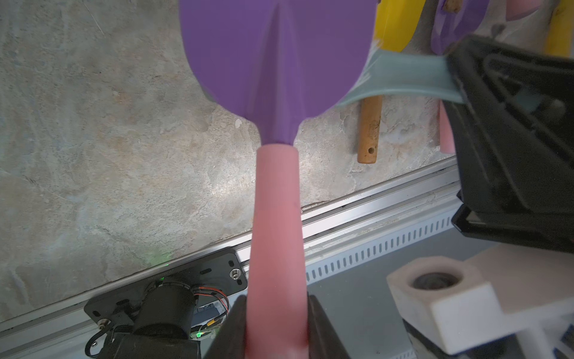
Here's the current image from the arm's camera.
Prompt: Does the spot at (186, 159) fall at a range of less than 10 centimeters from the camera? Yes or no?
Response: No.

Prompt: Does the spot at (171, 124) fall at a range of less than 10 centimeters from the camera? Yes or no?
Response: No.

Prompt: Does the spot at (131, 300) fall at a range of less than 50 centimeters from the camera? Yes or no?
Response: Yes.

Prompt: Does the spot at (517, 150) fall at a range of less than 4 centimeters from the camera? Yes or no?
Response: No.

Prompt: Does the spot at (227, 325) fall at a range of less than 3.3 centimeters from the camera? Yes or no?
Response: No.

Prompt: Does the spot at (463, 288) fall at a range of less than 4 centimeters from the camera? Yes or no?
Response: No.

